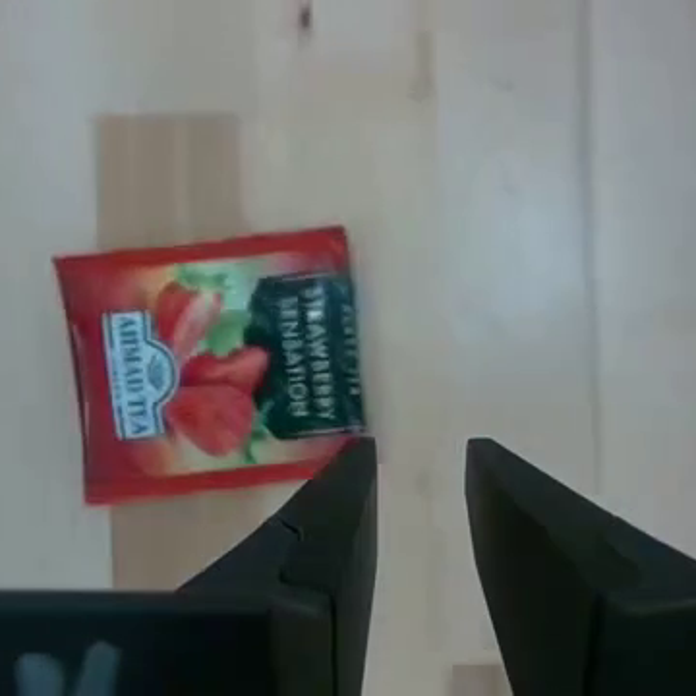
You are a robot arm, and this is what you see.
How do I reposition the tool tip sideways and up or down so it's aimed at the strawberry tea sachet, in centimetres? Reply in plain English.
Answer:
For the TCP to aim directly at the strawberry tea sachet, the required in-plane correction is 5.0 cm left and 0.5 cm up.
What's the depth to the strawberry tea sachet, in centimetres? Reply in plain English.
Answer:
The strawberry tea sachet appears at a camera distance of 16.4 cm.
